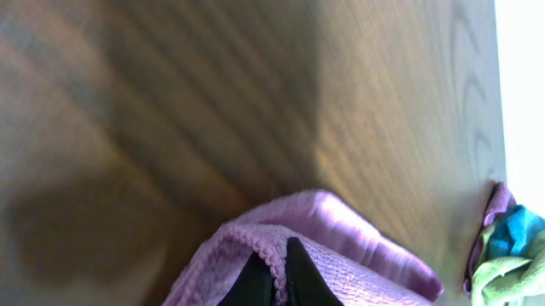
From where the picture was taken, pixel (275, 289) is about 6.4 cm away.
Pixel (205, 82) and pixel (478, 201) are 50.2 cm apart.
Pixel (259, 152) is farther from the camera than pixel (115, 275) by 3.1 cm.
